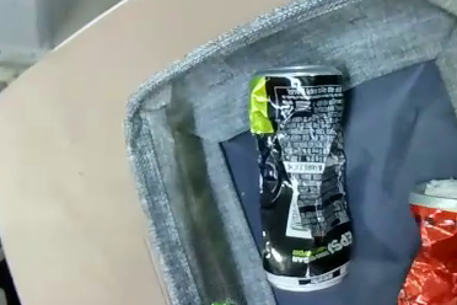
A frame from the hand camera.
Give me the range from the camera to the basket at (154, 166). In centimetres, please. Approximately 27.5 cm
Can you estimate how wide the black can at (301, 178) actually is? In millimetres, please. Approximately 54 mm
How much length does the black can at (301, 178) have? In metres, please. Approximately 0.131 m
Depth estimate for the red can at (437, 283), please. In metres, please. Approximately 0.244 m
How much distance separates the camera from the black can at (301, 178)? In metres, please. Approximately 0.258 m
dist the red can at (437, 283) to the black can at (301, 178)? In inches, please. Approximately 4.0 in
